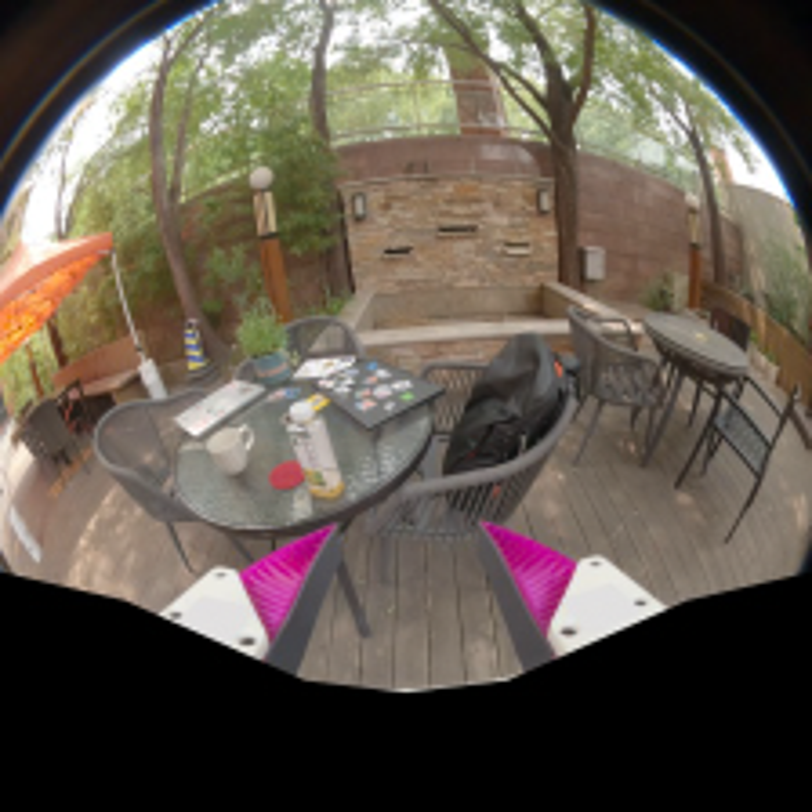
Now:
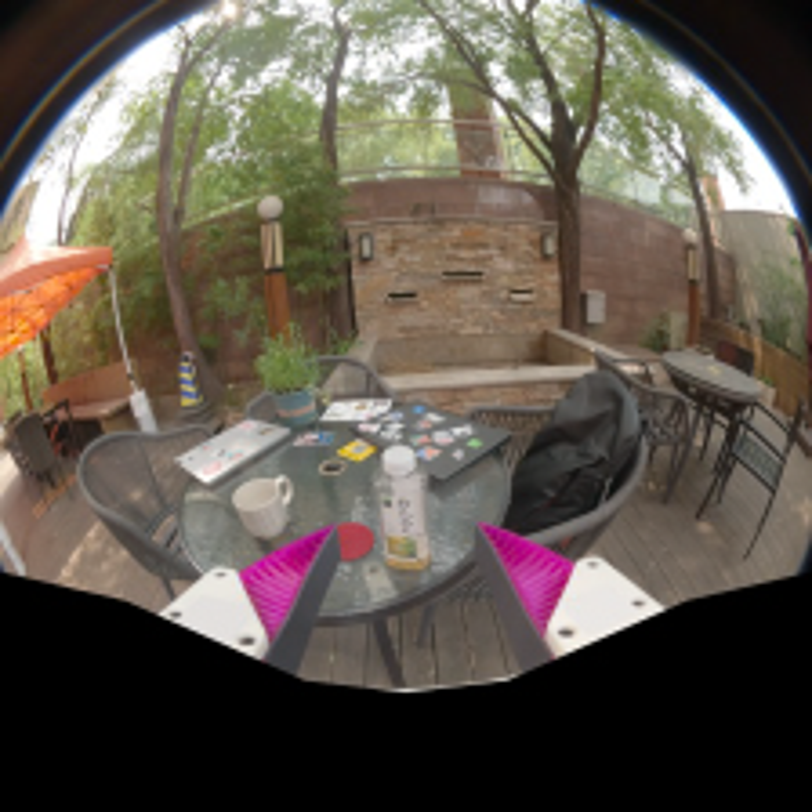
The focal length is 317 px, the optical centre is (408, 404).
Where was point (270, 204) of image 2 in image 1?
[260, 176]
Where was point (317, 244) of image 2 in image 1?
[309, 208]
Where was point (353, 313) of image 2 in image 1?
[350, 270]
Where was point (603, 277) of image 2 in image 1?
[603, 234]
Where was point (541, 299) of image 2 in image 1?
[538, 252]
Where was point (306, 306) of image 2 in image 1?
[303, 266]
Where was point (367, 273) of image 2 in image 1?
[362, 231]
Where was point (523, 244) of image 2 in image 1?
[519, 200]
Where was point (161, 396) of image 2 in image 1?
[169, 363]
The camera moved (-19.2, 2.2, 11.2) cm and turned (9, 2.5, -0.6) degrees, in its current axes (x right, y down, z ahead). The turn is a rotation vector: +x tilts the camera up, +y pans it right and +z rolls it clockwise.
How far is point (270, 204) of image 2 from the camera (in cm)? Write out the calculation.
Same point in image 1: (260, 176)
Lens distortion: too large to triangulate
Depth ≈ 216.7 cm
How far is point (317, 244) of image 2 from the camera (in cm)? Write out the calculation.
Same point in image 1: (309, 208)
Lens distortion: too large to triangulate
Depth ≈ 262.3 cm
